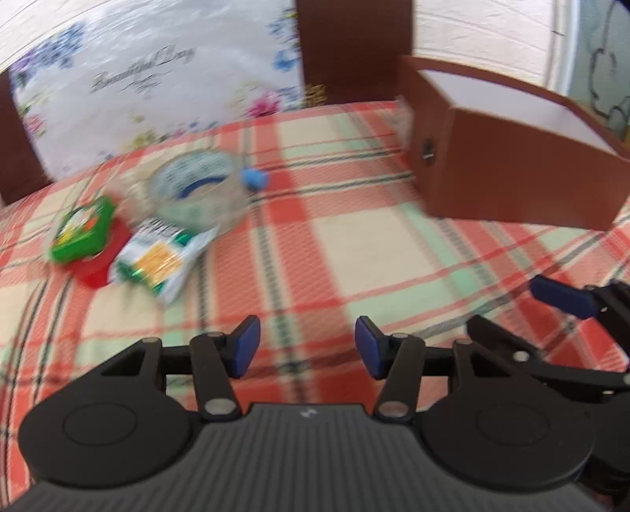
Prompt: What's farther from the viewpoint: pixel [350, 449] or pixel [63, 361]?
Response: pixel [63, 361]

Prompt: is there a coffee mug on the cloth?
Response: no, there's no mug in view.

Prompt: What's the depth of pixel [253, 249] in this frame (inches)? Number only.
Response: 8.8

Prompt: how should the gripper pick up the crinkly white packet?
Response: pinch it gently by an edge

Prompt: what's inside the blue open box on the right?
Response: the box is brown, not blue

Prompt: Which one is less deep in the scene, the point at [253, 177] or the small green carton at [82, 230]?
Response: small green carton

